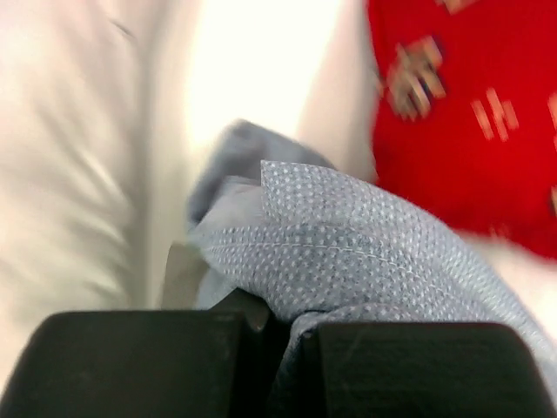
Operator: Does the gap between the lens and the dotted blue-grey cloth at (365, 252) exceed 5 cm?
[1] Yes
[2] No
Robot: 1
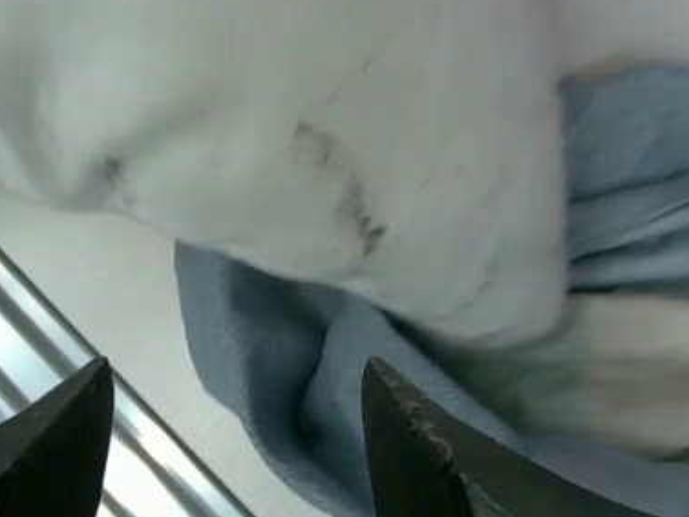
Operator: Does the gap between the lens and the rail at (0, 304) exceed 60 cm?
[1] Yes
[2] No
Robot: 2
